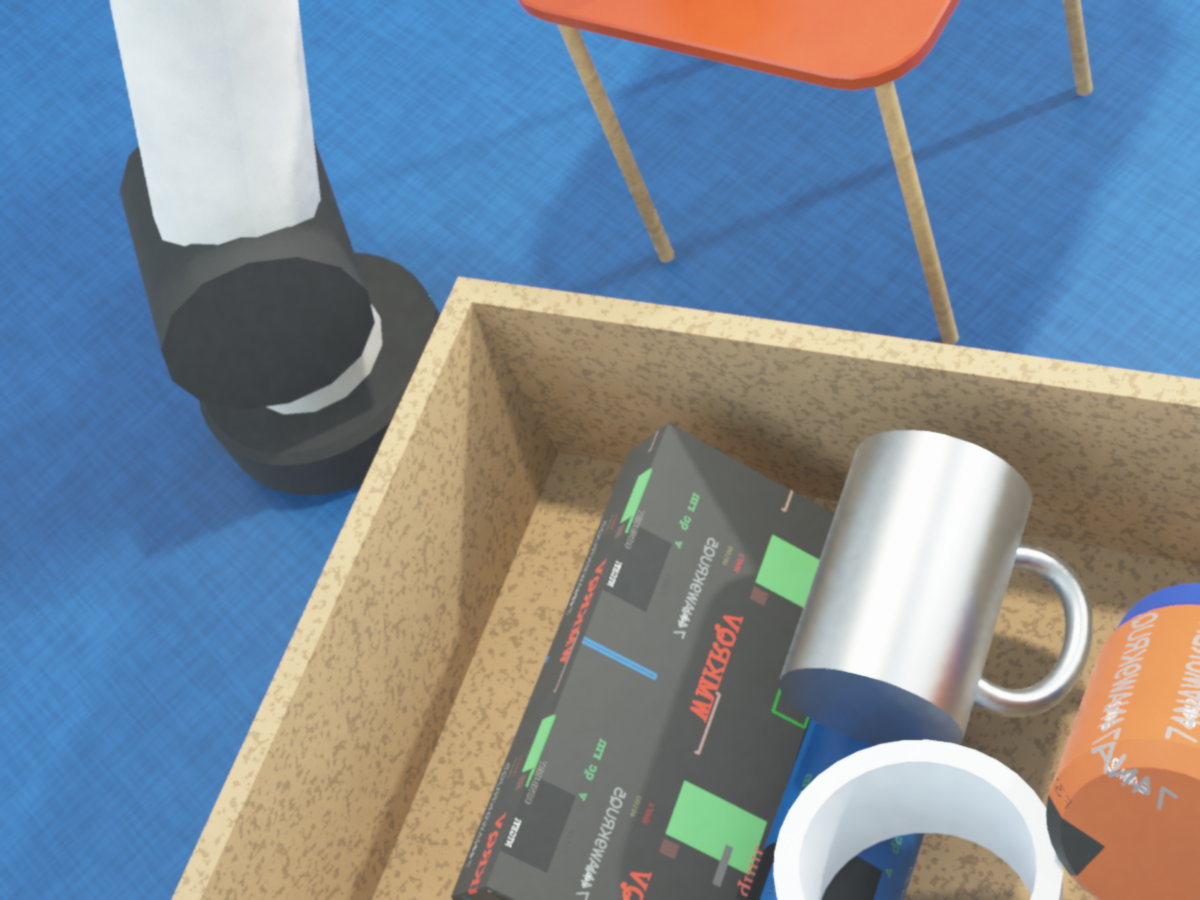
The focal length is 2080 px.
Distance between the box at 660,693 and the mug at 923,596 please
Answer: 0.118 m
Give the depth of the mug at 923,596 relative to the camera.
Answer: 0.707 m
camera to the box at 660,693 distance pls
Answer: 0.775 m
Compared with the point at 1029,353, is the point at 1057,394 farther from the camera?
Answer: no
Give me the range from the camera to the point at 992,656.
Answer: 0.820 m
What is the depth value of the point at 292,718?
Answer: 0.765 m
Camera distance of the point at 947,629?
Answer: 0.705 m
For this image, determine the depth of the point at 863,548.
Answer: 0.721 m
